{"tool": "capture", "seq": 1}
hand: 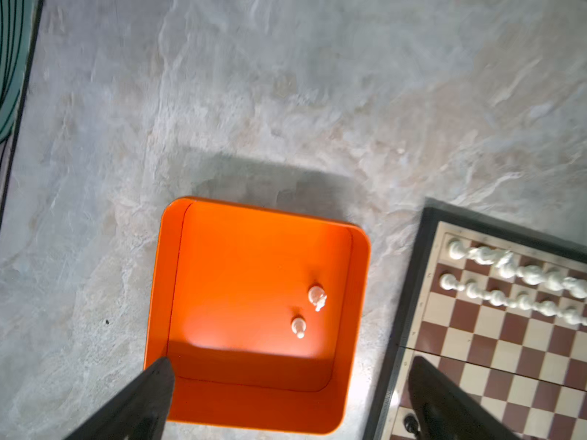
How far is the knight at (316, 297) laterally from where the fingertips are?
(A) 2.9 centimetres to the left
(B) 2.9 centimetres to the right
(B)

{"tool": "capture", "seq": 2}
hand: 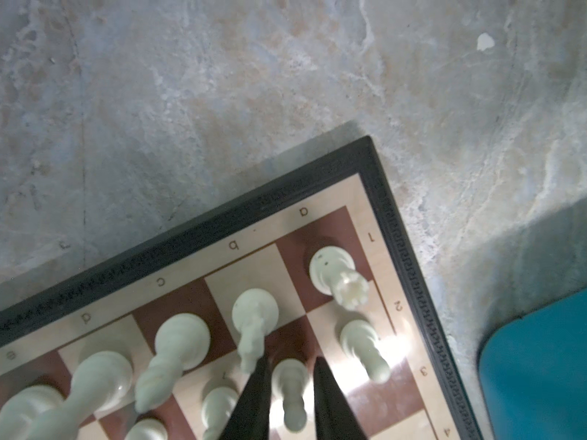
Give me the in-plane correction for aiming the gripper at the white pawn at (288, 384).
0.0 centimetres to the right; 0.7 centimetres down.

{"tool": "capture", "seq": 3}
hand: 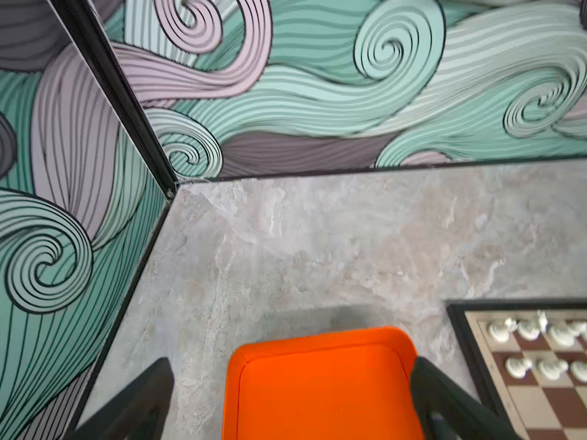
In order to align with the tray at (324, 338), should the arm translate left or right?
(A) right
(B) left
(A)

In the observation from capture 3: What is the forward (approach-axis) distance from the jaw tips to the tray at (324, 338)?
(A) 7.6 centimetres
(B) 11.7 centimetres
(B)

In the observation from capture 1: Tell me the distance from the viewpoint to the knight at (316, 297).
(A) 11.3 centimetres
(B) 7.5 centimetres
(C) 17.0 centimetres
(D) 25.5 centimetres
(D)

